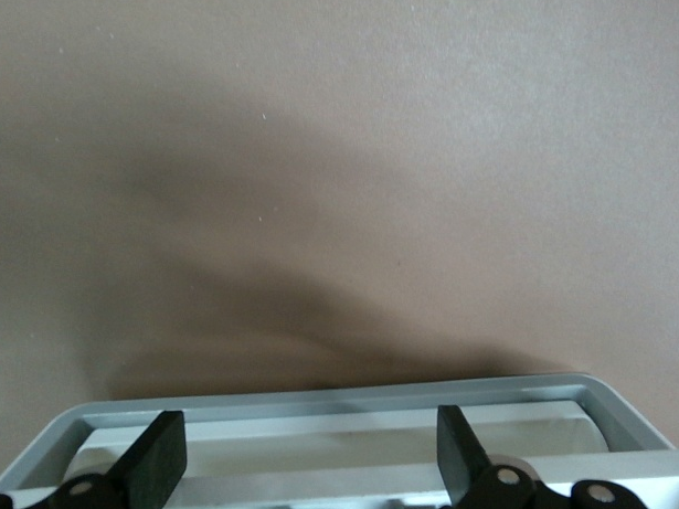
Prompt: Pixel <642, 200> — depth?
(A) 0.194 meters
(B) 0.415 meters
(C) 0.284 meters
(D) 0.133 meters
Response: A

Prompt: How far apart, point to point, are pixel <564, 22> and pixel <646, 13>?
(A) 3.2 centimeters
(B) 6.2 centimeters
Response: A

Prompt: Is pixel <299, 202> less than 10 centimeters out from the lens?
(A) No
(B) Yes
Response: A

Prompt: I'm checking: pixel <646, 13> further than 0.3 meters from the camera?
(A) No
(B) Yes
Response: A

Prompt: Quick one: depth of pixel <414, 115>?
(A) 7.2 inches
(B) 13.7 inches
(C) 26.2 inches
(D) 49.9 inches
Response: A

